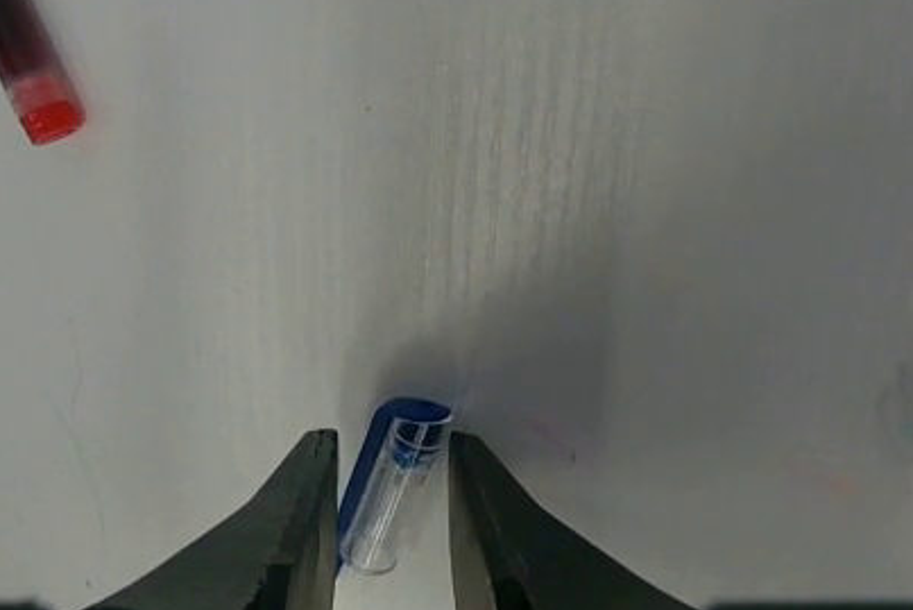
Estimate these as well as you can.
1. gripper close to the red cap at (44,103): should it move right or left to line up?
Left
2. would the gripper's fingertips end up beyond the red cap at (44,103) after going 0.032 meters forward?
No
